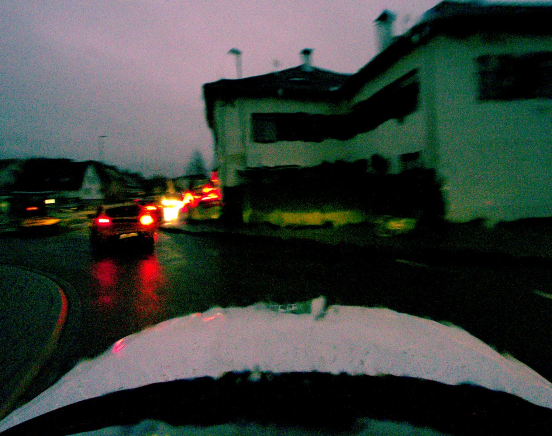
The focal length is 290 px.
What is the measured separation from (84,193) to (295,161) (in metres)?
56.0

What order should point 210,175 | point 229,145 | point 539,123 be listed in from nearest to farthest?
point 539,123 → point 229,145 → point 210,175

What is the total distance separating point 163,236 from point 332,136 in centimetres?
1237

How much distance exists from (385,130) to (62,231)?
1772cm

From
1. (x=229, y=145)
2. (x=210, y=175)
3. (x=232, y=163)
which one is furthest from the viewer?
(x=210, y=175)

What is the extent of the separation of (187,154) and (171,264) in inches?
1179

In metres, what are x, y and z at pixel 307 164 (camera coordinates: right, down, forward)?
(1.92, -3.27, 17.93)

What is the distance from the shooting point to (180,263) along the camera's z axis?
733 centimetres

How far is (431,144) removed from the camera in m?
10.9

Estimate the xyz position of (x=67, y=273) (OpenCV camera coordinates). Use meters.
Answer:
(-4.48, 1.16, 6.68)

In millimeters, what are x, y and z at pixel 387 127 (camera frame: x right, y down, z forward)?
(5359, -4283, 13671)

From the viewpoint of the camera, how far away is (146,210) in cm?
967

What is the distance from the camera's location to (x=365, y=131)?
616 inches

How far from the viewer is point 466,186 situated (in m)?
10.8

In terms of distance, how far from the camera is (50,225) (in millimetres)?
16499

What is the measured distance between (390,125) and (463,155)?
12.4 feet

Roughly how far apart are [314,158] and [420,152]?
723 centimetres

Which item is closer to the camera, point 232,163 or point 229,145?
point 232,163

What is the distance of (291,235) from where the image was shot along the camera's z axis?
1029 cm

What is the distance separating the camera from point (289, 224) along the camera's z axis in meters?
12.8

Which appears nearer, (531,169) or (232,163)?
(531,169)

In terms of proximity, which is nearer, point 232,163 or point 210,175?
point 232,163

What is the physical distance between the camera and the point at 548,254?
20.2 feet
